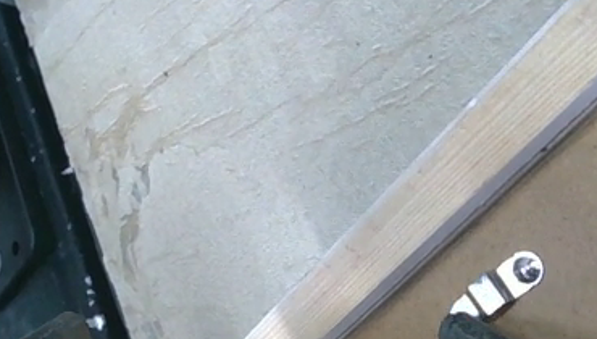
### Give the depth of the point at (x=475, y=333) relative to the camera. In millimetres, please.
Roughly 129 millimetres from the viewpoint.

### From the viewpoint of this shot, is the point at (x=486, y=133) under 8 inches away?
yes

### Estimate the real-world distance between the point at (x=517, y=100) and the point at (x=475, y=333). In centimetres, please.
My estimate is 4.5 centimetres.

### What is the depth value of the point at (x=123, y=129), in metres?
0.261 metres, roughly.

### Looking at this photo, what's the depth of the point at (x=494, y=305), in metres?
0.145 metres from the camera.

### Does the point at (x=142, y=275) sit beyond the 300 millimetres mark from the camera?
no

